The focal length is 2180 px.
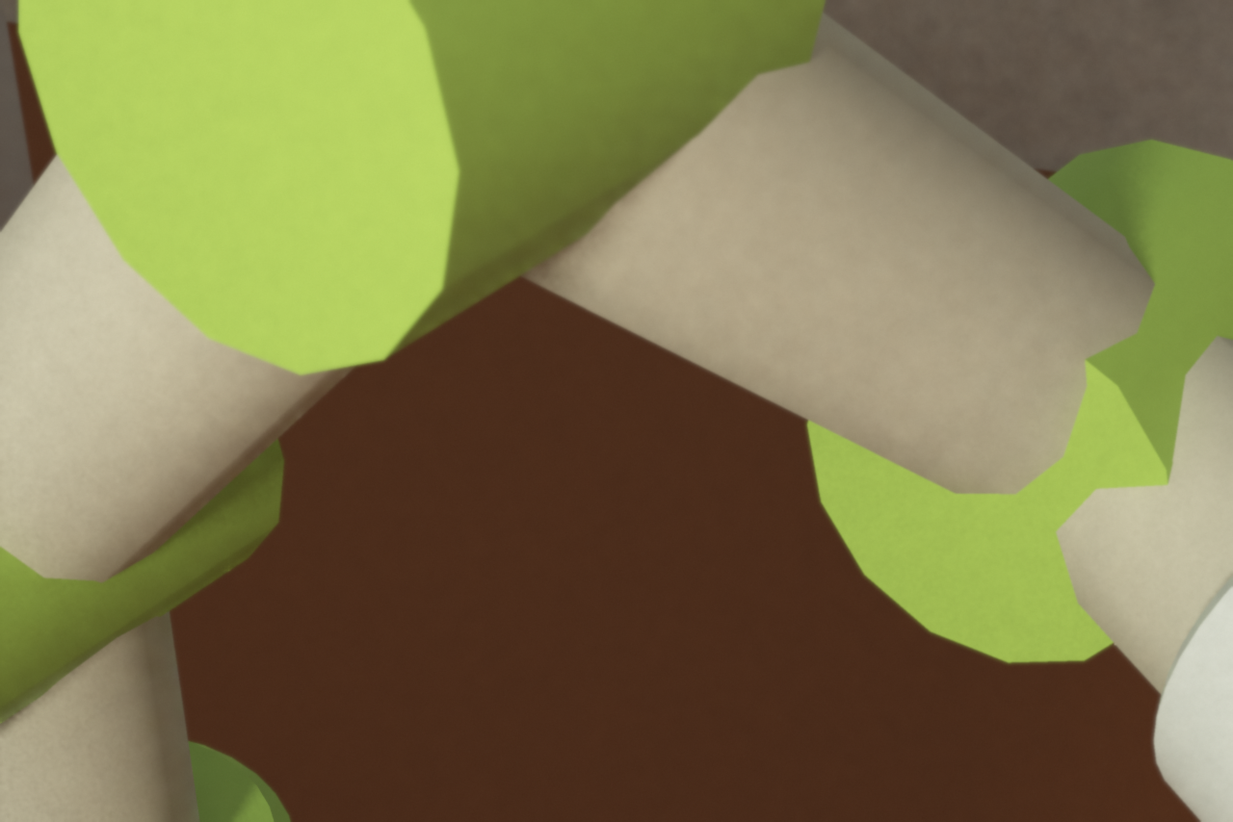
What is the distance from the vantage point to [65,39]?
27.4 cm

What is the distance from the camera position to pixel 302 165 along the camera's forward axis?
25.6 centimetres

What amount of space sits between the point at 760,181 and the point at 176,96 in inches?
3.16

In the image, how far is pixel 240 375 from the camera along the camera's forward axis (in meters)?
0.32

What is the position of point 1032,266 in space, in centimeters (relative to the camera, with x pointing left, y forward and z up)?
(-6.6, 34.6, 2.3)

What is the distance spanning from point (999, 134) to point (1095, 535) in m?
2.37

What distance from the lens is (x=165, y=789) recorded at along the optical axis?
438 mm

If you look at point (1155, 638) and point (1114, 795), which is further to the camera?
point (1114, 795)

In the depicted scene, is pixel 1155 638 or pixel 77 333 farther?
pixel 1155 638

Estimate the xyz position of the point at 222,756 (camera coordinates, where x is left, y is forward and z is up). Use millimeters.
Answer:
(89, 493, -78)

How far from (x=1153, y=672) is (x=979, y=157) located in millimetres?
95

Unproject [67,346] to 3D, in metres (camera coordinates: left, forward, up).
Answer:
(0.082, 0.325, 0.010)

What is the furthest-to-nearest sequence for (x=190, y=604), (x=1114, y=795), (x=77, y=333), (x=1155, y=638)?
1. (x=190, y=604)
2. (x=1114, y=795)
3. (x=1155, y=638)
4. (x=77, y=333)

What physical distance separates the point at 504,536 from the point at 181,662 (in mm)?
327

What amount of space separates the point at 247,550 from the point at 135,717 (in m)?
0.04

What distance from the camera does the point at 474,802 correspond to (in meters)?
1.72

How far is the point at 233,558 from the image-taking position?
0.43 metres

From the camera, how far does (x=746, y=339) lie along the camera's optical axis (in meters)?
0.32

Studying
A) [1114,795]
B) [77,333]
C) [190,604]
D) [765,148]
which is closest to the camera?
[765,148]

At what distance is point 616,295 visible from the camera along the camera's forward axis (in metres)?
0.31

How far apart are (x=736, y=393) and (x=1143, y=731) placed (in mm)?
620

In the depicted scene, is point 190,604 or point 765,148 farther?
point 190,604

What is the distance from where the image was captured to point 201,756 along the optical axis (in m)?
0.49
